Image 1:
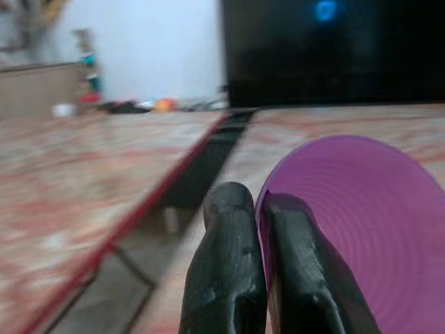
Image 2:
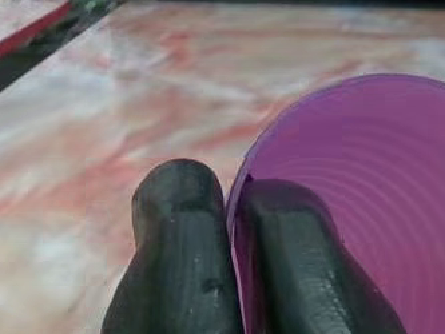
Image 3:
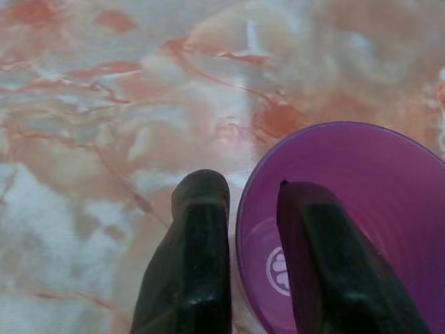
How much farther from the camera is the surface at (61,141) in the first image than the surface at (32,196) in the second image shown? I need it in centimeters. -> 46.6 cm
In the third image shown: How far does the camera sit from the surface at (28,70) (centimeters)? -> 20.8 cm
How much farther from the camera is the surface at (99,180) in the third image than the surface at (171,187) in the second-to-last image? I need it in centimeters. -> 9.5 cm
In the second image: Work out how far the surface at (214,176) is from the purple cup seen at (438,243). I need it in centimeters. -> 6.1 cm
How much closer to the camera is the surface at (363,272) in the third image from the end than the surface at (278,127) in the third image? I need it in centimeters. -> 8.3 cm
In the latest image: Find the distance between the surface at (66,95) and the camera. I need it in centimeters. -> 20.3 cm
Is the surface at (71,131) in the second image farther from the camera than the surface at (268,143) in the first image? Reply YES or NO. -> NO
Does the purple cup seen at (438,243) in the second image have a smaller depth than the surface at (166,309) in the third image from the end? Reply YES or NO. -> YES
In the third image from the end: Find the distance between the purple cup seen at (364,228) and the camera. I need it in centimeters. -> 12.7 cm
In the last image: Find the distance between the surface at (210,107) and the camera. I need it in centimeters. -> 20.6 cm
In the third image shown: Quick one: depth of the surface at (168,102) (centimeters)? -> 20.5 cm
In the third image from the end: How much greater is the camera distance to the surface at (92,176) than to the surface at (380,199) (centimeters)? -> 41.3 cm
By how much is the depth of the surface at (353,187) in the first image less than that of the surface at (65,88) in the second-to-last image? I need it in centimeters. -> 41.3 cm
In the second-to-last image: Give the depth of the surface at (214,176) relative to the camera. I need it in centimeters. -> 10.1 cm
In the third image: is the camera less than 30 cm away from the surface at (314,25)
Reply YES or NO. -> YES
